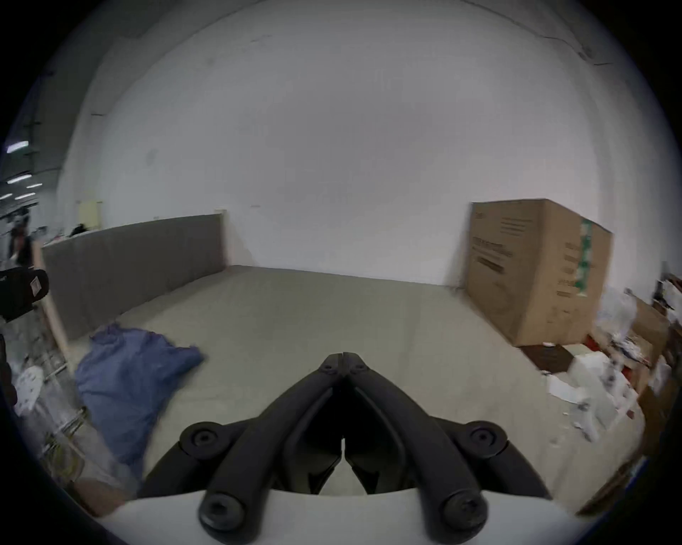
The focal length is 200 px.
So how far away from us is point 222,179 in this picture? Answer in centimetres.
112.6 centimetres.
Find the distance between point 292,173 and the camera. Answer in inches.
41.6 inches.
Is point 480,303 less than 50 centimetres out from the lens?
Nope.
